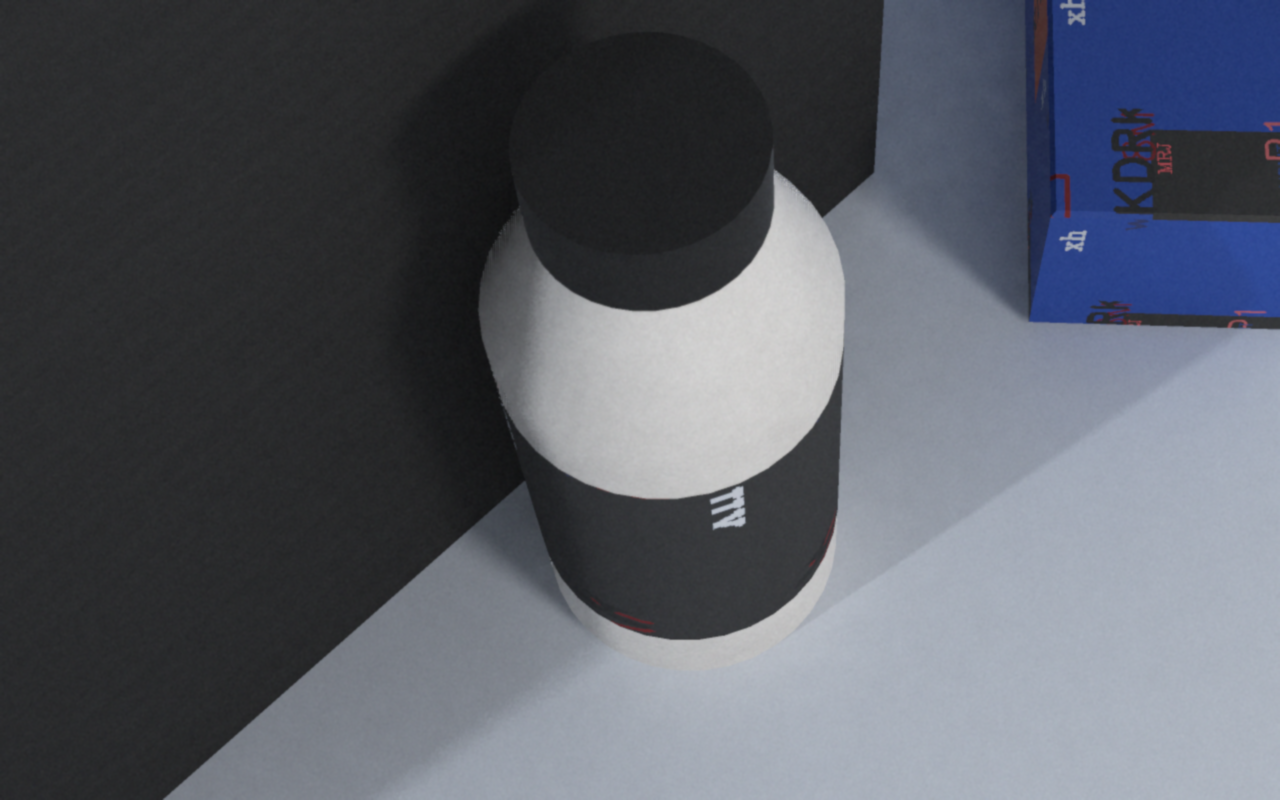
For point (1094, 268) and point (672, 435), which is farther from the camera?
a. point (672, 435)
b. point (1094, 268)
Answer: b.
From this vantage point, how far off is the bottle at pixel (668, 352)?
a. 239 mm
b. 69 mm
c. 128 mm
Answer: a.
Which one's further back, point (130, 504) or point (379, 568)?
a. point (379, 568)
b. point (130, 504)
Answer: a.
